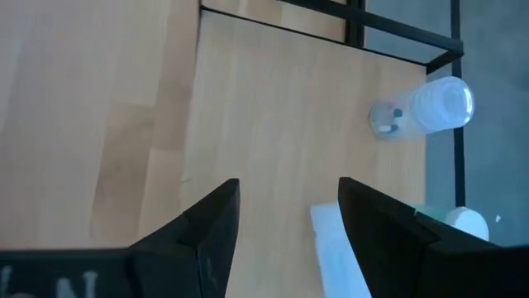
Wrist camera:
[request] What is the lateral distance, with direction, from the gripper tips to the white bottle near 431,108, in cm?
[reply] 9.4 centimetres to the right.
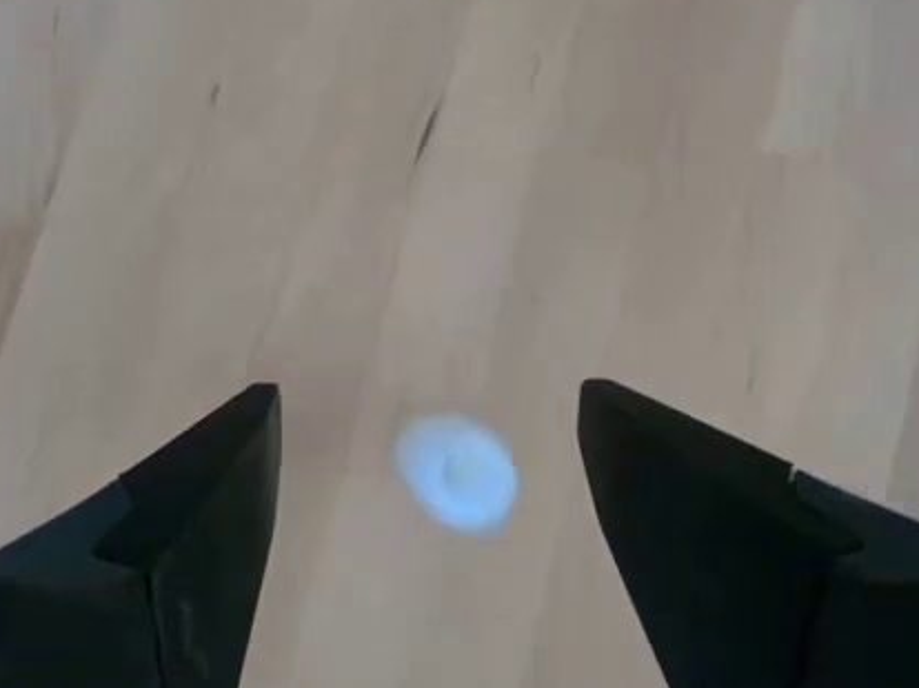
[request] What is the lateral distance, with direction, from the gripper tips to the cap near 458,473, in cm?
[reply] 2.6 centimetres to the right.
